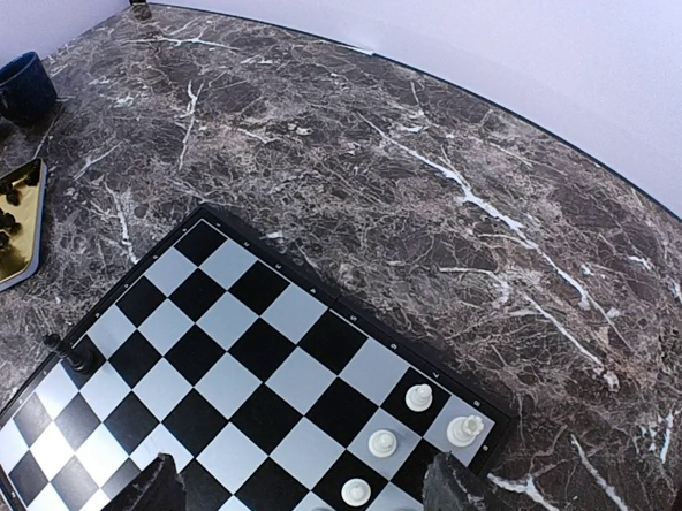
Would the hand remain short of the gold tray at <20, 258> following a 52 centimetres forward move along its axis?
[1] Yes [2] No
[2]
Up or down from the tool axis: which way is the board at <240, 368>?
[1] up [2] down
[2]
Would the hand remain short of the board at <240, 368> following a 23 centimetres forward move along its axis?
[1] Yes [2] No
[2]
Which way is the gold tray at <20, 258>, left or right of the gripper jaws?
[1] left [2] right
[1]
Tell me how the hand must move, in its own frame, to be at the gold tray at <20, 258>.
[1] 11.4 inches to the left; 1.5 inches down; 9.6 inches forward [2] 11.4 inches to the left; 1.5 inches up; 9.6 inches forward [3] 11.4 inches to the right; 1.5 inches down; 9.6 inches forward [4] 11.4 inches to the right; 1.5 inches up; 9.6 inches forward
[1]
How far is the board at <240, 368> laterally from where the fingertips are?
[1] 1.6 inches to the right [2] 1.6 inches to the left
[2]
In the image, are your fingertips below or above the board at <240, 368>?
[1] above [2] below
[2]
